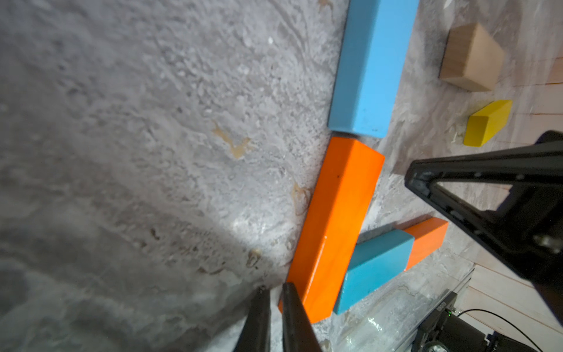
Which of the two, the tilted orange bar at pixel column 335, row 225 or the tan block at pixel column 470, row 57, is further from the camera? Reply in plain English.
The tan block is deeper.
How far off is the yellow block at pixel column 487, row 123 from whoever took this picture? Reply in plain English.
I'd estimate 192 mm.
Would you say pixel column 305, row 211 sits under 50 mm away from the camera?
No
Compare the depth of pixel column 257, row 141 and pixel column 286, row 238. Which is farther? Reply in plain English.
It would be pixel column 286, row 238.
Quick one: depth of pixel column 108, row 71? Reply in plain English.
Approximately 47 mm.
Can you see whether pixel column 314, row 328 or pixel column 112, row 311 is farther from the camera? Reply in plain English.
Pixel column 314, row 328 is the more distant one.
